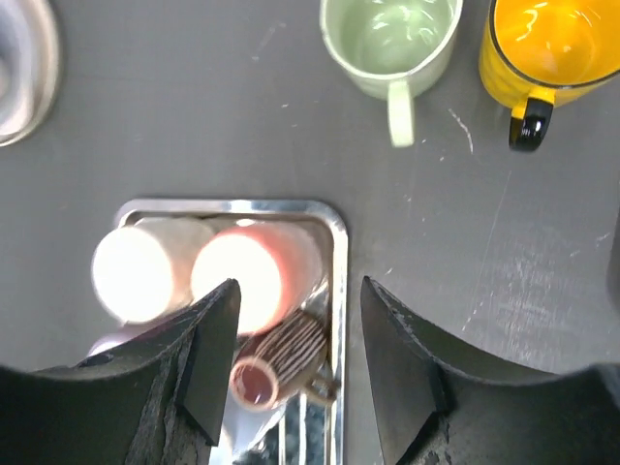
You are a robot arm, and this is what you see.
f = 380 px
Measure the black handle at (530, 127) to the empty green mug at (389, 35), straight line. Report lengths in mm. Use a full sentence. The direct distance between the black handle at (530, 127) and the empty green mug at (389, 35) works out to 152 mm.
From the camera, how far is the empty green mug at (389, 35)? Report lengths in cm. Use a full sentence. The range from the camera to the empty green mug at (389, 35) is 32.1 cm.
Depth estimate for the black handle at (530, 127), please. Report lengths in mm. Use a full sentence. From the lens, the black handle at (530, 127) is about 233 mm away.
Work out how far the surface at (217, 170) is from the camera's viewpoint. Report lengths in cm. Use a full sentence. Looking through the camera, the surface at (217, 170) is about 38.2 cm away.
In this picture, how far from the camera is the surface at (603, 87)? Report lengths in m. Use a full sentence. The camera is separated from the surface at (603, 87) by 0.281 m.
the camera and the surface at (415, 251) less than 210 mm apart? no
